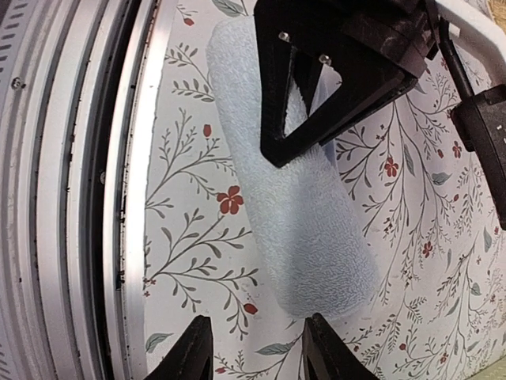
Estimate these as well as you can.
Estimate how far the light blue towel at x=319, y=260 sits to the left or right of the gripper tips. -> right by 0.031 m
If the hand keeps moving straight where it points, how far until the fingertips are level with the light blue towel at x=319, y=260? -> 0.039 m
